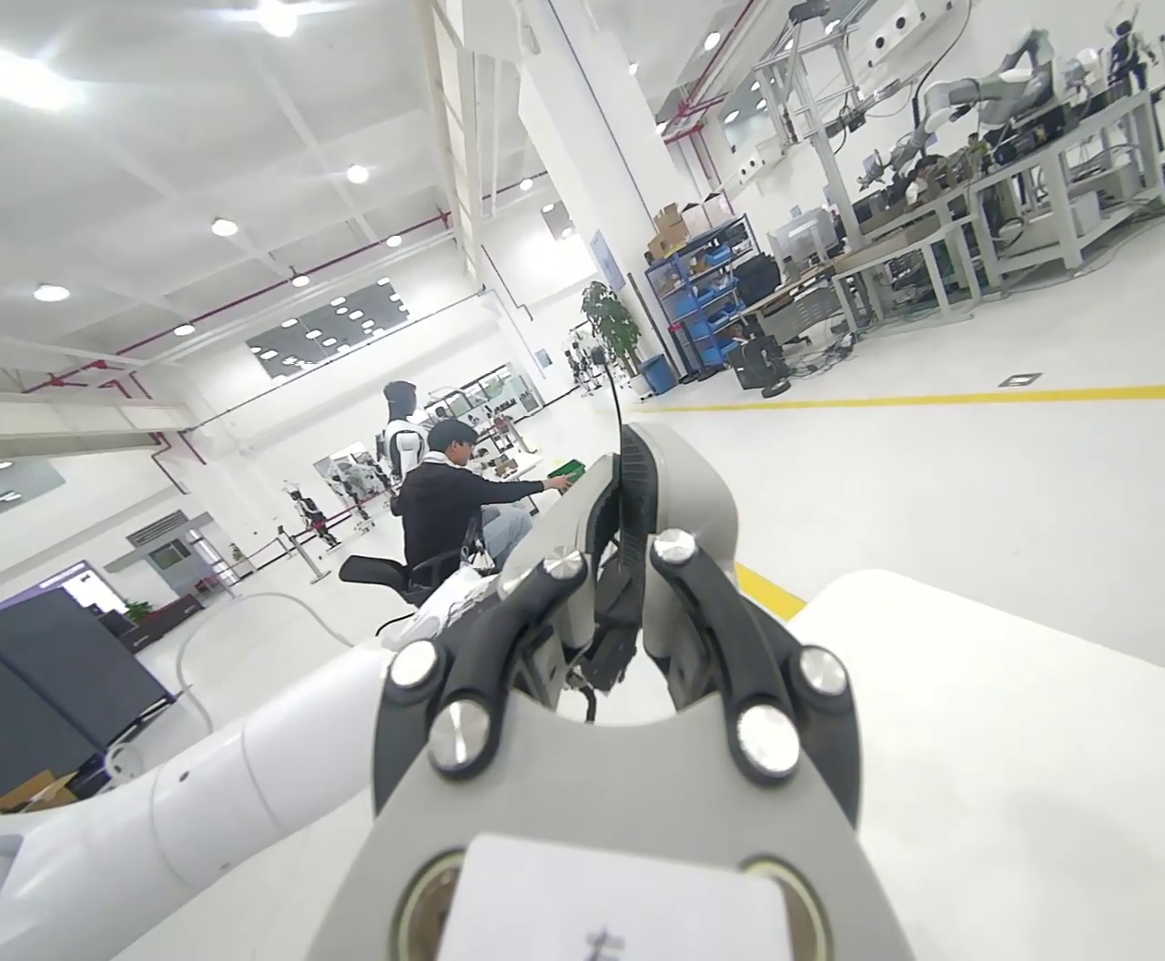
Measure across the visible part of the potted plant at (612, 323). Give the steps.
Physical span ≈ 133.6 cm
Edges: (590, 285), (639, 369)
Span in pixels = sqrt((639 - 590)^2 + (369 - 285)^2) = 97 px
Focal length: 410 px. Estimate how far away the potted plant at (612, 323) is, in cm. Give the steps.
Depth = focal length * physical span / span in pixels = 410 * 133.6 / 97 = 564.7 cm
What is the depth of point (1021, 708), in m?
0.325
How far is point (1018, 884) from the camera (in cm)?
24.7
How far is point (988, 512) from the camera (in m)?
1.345
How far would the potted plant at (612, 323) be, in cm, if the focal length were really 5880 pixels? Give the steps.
Depth = focal length * physical span / span in pixels = 5880 * 133.6 / 97 = 8098.6 cm
